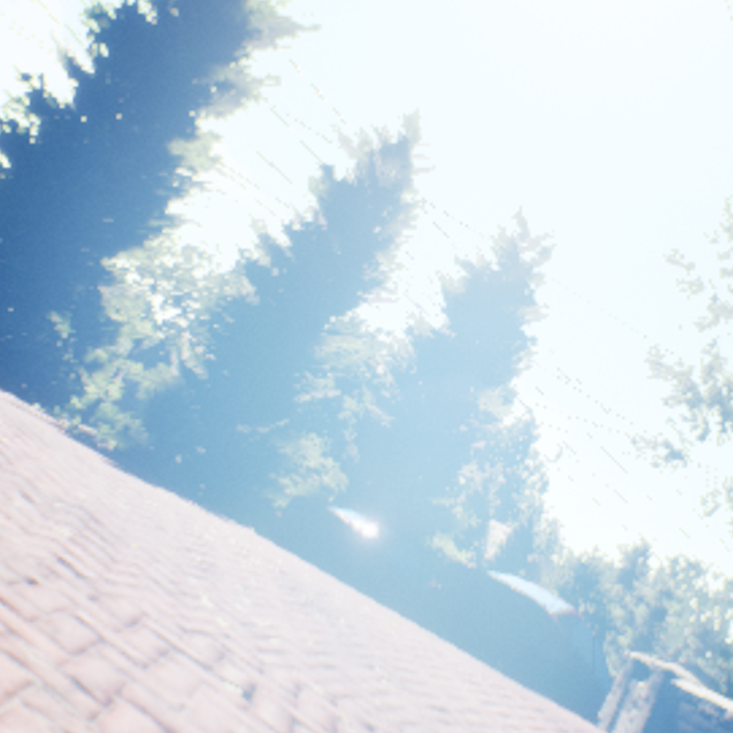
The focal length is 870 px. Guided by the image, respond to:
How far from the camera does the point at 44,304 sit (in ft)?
49.7

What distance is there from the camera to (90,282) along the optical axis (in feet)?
55.2

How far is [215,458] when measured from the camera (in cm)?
1884

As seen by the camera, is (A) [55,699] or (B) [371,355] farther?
(B) [371,355]

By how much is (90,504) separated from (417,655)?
9.05 feet

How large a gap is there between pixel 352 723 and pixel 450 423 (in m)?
19.8

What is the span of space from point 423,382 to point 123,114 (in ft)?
36.2

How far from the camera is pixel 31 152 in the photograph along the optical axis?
15717 millimetres

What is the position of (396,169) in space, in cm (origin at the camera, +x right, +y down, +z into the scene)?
(84, -482, 2081)

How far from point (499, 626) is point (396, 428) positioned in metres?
11.6

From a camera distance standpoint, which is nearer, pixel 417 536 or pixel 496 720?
pixel 496 720

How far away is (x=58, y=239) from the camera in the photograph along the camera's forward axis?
613 inches

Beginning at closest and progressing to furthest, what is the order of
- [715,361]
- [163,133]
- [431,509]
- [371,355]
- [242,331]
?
[163,133] → [242,331] → [431,509] → [715,361] → [371,355]

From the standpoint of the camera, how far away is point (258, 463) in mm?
18658

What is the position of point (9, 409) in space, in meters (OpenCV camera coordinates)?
(-3.42, 0.39, 9.09)

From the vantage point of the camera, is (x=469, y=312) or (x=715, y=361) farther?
(x=715, y=361)

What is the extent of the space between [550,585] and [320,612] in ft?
99.6

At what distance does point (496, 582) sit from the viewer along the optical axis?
11427 millimetres

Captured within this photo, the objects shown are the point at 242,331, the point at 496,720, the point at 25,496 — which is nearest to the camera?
the point at 25,496

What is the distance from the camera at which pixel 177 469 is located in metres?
18.4

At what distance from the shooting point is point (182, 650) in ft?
12.4

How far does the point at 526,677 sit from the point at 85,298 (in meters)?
9.78

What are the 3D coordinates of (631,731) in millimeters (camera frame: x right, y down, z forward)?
(2669, 3595, 8472)
